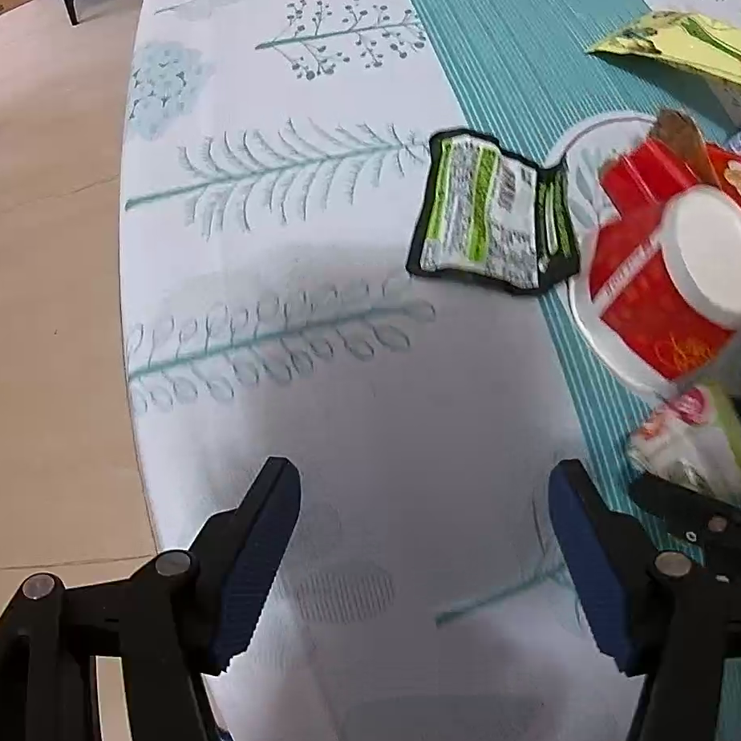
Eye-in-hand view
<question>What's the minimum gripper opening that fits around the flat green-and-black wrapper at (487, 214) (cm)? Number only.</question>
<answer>7.6</answer>
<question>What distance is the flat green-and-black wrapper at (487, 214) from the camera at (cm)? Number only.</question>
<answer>23.1</answer>
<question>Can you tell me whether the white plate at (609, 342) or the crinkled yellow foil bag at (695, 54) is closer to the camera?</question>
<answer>white plate</answer>
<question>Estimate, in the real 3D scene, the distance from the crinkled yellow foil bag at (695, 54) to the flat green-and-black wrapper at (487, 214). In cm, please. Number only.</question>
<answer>19.7</answer>
